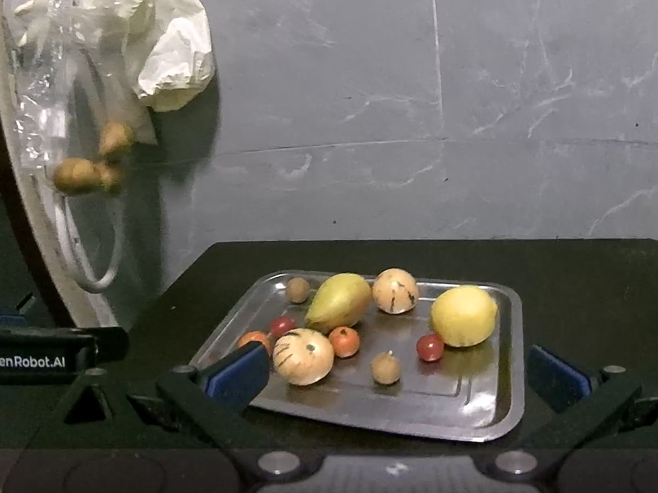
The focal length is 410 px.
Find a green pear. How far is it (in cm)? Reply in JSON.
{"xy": [340, 301], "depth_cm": 39.4}
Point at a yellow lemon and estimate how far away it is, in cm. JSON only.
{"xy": [463, 316], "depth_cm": 35.0}
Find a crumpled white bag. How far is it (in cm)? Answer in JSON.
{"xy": [171, 54], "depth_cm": 44.0}
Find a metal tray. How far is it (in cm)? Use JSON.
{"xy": [481, 419], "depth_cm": 30.3}
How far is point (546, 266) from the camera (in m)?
0.487
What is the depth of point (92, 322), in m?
0.631
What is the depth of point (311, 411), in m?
0.312
